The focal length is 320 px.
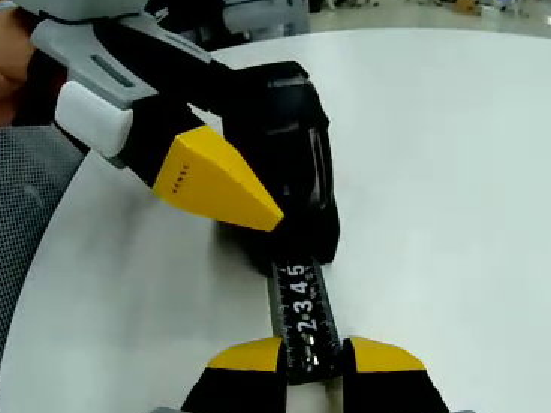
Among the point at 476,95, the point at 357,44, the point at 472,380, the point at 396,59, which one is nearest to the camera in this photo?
the point at 472,380

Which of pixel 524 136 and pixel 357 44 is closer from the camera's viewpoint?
pixel 524 136

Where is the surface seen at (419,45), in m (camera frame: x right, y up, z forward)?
(0.220, 0.250, 0.409)

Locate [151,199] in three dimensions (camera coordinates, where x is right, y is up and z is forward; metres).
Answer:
(-0.097, 0.004, 0.236)

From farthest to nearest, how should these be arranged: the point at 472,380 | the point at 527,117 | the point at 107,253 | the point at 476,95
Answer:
1. the point at 476,95
2. the point at 527,117
3. the point at 107,253
4. the point at 472,380

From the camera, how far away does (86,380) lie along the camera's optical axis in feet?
0.440

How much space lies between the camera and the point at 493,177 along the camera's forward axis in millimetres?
193

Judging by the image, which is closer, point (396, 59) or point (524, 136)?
point (524, 136)

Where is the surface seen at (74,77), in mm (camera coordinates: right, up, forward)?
(-78, 46, 95)

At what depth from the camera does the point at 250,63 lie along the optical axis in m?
0.429

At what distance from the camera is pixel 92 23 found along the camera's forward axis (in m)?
0.119

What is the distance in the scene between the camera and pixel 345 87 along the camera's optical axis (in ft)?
1.063

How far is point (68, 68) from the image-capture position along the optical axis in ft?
0.316

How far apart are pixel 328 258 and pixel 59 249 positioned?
0.687ft

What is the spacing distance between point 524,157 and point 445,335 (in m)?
0.176

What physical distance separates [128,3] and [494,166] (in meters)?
0.270

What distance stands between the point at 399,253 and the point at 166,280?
0.136 metres

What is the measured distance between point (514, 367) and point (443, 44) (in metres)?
0.488

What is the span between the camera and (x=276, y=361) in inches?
3.50

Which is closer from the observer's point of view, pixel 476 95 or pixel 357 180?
pixel 357 180

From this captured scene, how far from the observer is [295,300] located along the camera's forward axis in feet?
0.454

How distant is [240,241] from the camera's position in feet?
0.634

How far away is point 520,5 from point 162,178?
5349 millimetres
